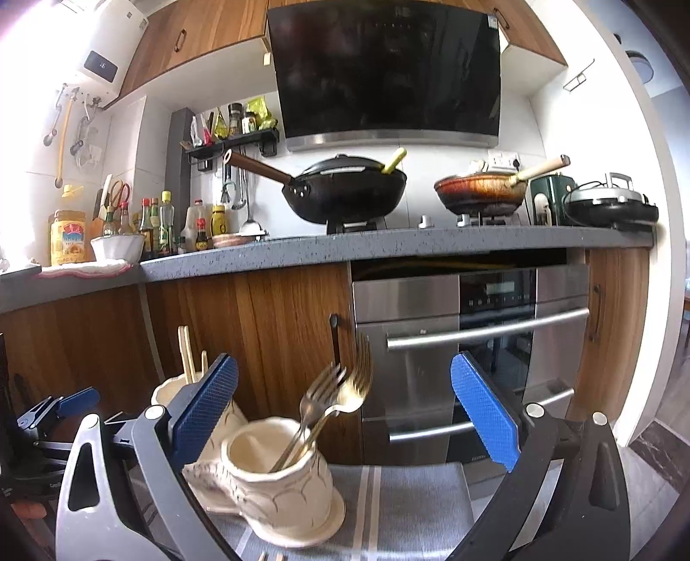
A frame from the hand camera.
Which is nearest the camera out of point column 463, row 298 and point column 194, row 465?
point column 194, row 465

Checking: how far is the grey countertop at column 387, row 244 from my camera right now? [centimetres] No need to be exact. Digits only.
43

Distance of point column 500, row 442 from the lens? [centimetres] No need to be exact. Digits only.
6

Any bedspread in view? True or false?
False.

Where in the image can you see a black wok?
column 345, row 189

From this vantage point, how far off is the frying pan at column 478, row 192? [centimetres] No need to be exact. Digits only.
64

